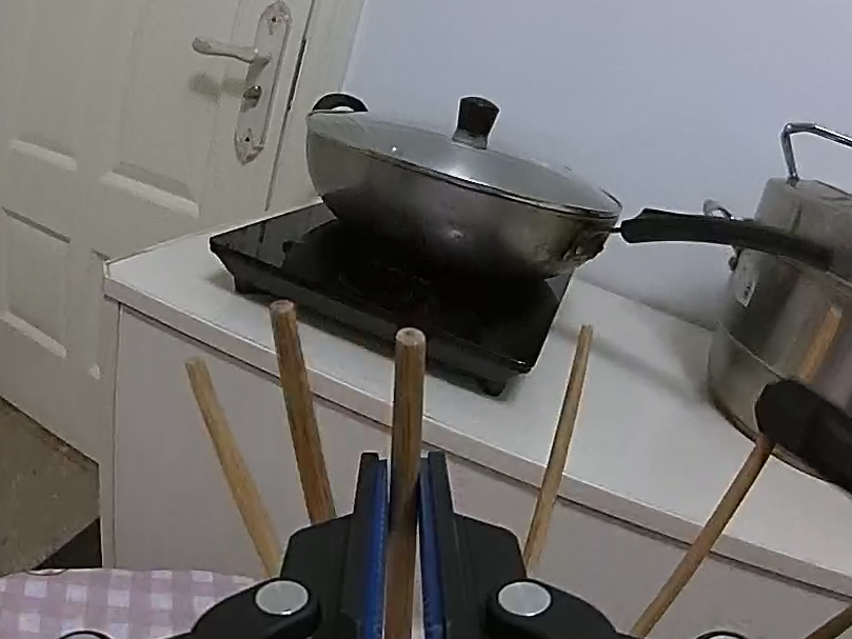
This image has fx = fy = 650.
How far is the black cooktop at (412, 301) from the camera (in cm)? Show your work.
Real size ≈ 28.0 cm
Edges: (211, 245), (544, 338)
Apparent size = √((544 - 211)² + (338 - 245)²) = 346 px
Distance = focal length × real size / apparent size = 650 × 28.0 / 346 = 52.6 cm
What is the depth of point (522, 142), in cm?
84.0
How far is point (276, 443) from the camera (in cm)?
48.8
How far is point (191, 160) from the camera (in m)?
1.030
